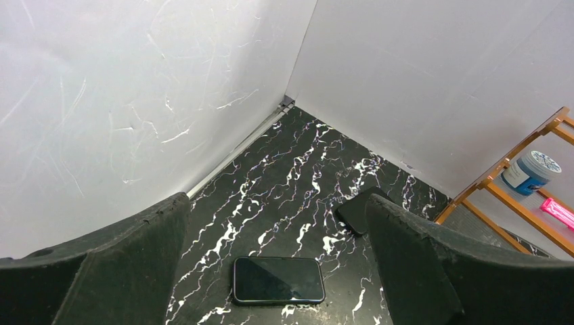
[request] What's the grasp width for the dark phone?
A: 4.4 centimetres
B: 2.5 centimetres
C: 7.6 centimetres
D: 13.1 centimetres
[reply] C: 7.6 centimetres
